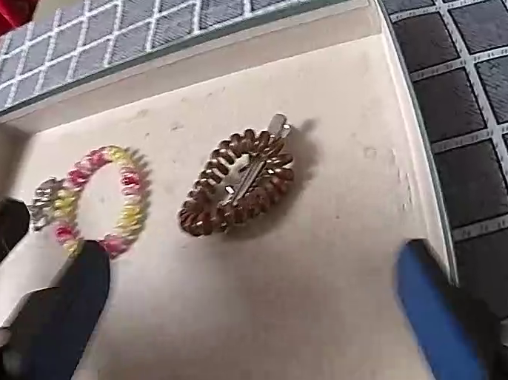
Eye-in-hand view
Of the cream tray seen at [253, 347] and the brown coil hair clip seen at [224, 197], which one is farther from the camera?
The brown coil hair clip.

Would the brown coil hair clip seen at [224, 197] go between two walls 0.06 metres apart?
Yes.

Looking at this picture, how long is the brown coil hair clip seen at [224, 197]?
0.057 metres.

